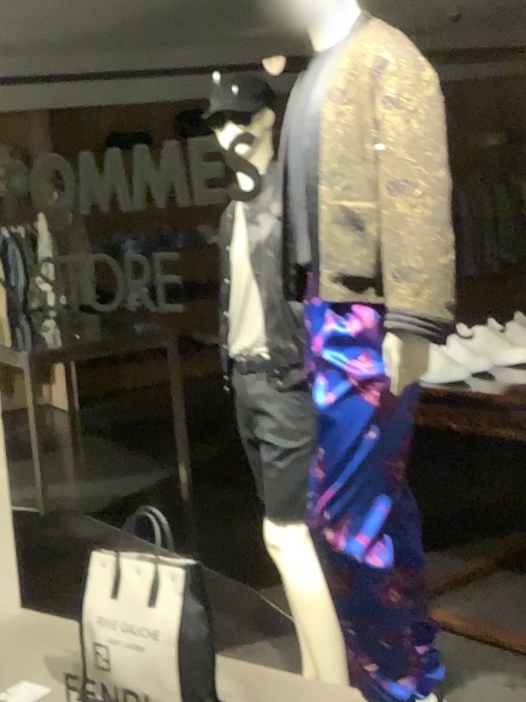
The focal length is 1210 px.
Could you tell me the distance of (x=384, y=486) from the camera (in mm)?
2621

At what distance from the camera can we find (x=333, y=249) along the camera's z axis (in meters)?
2.51

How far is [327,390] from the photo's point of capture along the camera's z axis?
258 cm

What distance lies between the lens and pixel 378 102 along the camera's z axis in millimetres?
2505

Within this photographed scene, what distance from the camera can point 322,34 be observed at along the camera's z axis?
252 cm

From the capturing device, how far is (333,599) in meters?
2.66

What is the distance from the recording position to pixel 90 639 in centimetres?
327

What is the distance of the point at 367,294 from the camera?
2559 mm

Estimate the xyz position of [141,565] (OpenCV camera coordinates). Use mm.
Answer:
(-319, 557, 3212)

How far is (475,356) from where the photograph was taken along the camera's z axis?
14.3ft
